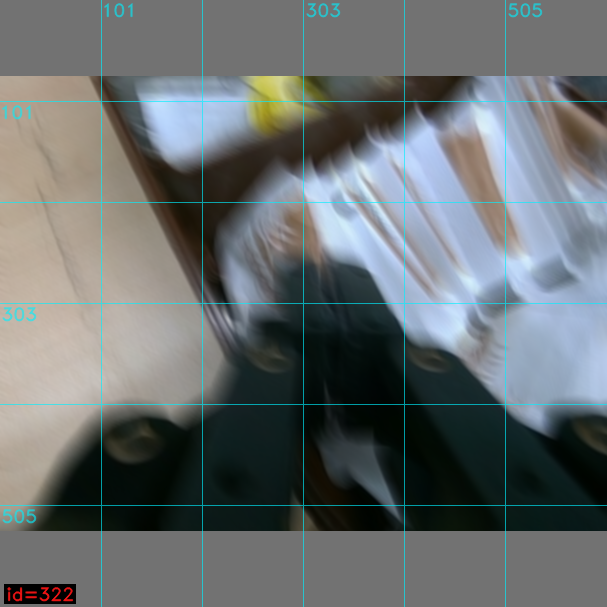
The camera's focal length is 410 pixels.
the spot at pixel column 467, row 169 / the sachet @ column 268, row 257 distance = 6 cm
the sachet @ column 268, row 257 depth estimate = 12 cm
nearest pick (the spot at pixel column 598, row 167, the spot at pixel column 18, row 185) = the spot at pixel column 598, row 167
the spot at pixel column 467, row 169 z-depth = 12 cm
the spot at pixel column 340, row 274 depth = 10 cm
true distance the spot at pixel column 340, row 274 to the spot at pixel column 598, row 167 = 8 cm
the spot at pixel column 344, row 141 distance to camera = 14 cm
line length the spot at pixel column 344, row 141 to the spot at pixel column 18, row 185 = 15 cm
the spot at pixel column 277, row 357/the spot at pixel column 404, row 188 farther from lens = the spot at pixel column 404, row 188
